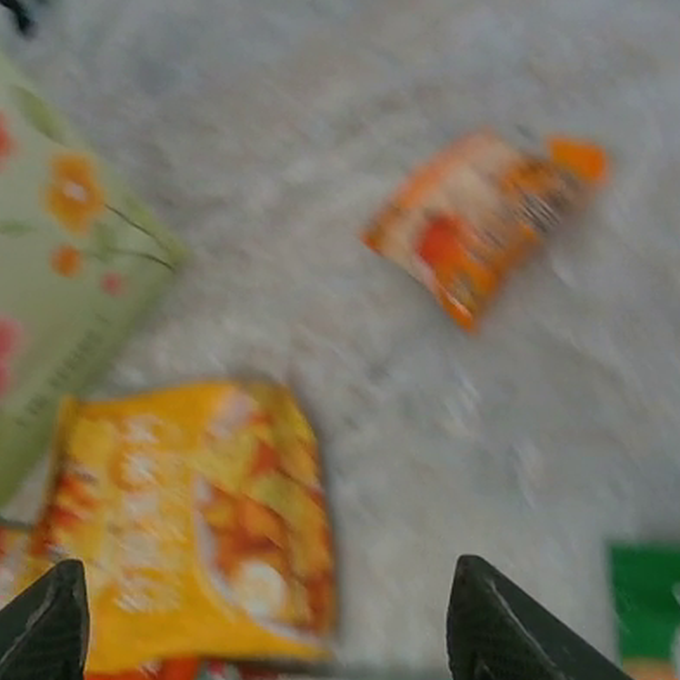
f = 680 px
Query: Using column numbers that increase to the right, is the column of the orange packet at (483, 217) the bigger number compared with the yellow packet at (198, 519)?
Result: Yes
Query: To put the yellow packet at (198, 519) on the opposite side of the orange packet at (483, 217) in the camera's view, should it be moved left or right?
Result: Right
